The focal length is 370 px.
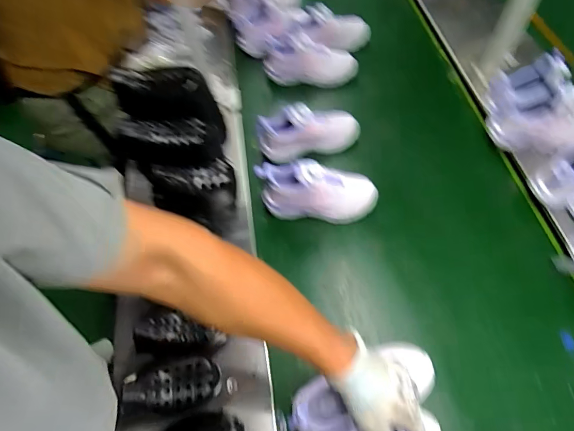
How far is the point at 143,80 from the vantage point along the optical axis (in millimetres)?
666

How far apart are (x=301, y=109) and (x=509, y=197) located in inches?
19.22

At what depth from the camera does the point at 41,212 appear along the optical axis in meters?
0.248

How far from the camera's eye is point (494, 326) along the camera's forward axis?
0.713m

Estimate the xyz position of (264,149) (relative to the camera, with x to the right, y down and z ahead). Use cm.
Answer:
(-4.8, -14.5, 82.9)

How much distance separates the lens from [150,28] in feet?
3.666

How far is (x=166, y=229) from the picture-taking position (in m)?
0.330

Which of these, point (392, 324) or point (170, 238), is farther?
point (392, 324)

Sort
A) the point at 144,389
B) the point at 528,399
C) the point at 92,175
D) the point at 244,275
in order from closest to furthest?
the point at 92,175 < the point at 244,275 < the point at 144,389 < the point at 528,399

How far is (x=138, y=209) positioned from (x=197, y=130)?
36.8 centimetres

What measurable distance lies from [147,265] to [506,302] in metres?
0.689

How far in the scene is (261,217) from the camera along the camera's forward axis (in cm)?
78.9

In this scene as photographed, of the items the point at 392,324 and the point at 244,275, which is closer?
the point at 244,275

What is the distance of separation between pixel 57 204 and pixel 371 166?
80.2 centimetres

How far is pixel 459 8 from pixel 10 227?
137.5 centimetres

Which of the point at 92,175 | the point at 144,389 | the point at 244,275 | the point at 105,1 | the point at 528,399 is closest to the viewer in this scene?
the point at 92,175

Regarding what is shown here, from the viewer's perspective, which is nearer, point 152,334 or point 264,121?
point 152,334

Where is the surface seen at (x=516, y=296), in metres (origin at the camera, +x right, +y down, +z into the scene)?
(0.455, 0.161, 0.705)

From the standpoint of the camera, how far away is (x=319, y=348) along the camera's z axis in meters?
0.367

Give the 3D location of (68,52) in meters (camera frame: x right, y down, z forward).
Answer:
(-0.528, -0.396, 0.961)

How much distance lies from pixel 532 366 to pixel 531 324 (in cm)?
7.6

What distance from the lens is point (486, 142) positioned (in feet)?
2.761

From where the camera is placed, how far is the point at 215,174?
2.166ft
